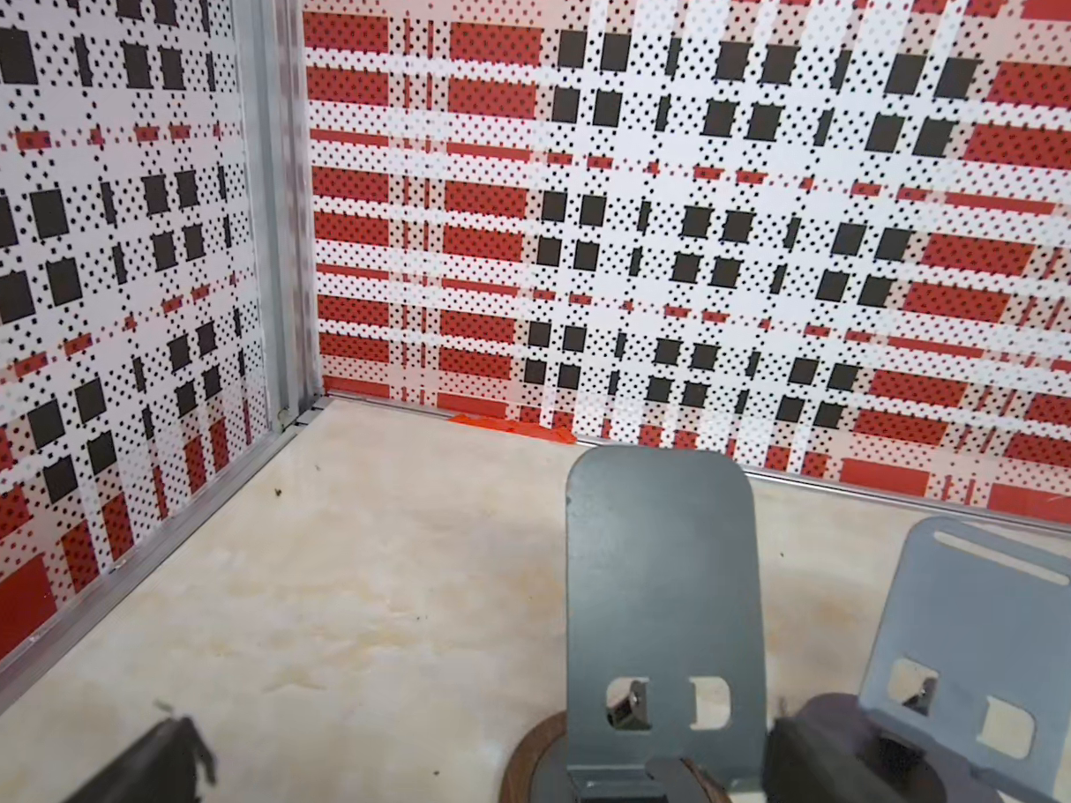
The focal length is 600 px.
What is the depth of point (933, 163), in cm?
41.3
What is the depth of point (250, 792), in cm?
23.4
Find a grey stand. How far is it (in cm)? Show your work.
Position in the image: (665, 598)
Edges: (568, 677), (765, 701)
Apparent size = √((765 − 568)² + (701 − 677)²) = 198 px
Physical size ≈ 6.5 cm
Depth = focal length × physical size / apparent size = 600 × 6.5 / 198 = 19.7 cm
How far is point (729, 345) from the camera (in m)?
0.498
